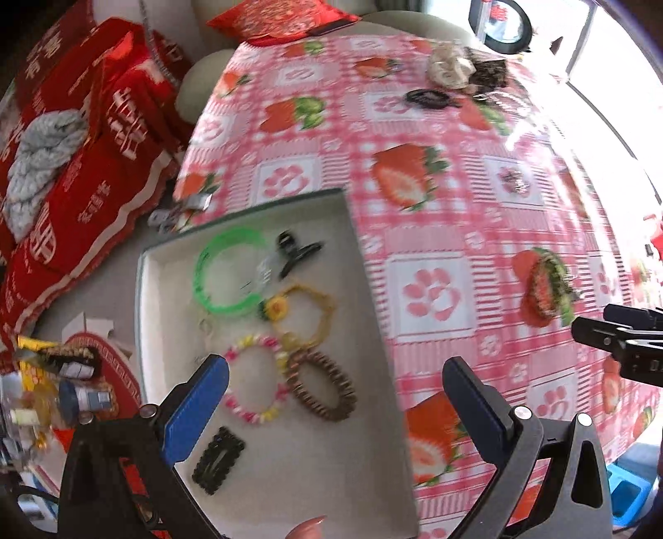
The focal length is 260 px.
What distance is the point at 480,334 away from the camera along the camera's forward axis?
0.185 meters

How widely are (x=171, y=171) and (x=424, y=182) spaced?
2.981ft

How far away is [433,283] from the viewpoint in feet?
0.658

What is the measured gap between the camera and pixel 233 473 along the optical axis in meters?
0.166

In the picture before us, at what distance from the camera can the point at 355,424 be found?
0.172m

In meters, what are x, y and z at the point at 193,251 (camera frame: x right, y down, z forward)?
(-0.137, -0.031, 0.220)

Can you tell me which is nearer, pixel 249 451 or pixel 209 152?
pixel 249 451

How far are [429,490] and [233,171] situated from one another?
1.244 feet

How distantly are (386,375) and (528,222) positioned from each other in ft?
0.707

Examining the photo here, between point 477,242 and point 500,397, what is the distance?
173mm

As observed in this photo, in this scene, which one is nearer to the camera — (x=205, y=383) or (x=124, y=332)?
(x=205, y=383)

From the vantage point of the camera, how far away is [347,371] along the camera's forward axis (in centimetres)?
18.4

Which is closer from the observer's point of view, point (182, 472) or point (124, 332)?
point (182, 472)

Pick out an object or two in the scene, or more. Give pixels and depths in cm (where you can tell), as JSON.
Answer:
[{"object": "brown coil bracelet", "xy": [323, 385]}, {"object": "pastel bead bracelet", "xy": [257, 379]}, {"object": "round mirror", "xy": [502, 20]}, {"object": "black hair tie", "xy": [427, 99]}, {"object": "white-lined tray", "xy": [331, 476], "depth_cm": 16.1}, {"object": "green bangle", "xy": [226, 272]}]

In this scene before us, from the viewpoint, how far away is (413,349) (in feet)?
0.620

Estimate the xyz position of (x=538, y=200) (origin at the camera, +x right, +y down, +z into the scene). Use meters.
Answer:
(0.234, -0.096, 0.212)

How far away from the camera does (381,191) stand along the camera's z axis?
0.229 m

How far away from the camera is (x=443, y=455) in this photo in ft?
0.533
